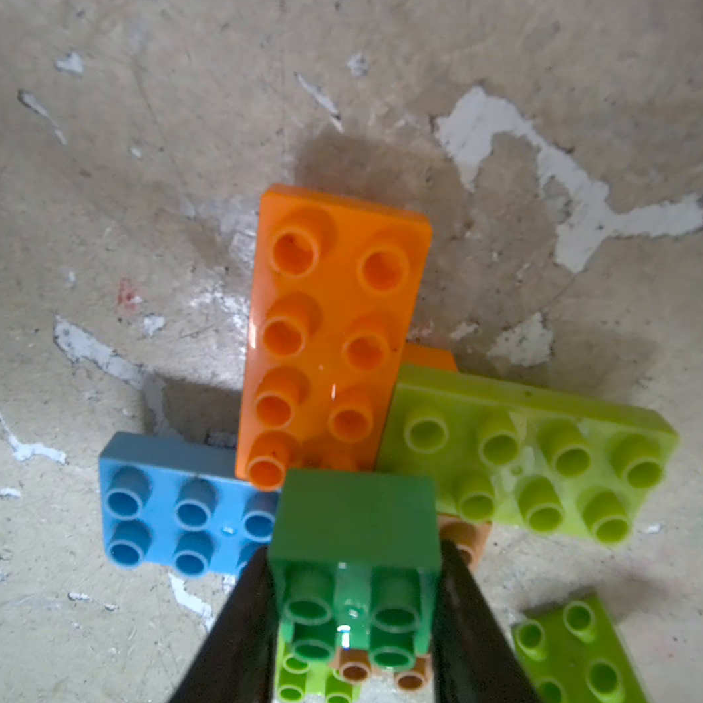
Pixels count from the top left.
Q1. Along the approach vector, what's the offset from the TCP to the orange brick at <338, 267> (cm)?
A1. The orange brick at <338, 267> is 1.7 cm ahead.

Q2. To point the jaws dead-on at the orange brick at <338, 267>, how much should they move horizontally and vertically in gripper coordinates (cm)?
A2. It's 0.2 cm left and 5.7 cm up.

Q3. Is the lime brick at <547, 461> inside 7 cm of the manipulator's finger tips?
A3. yes

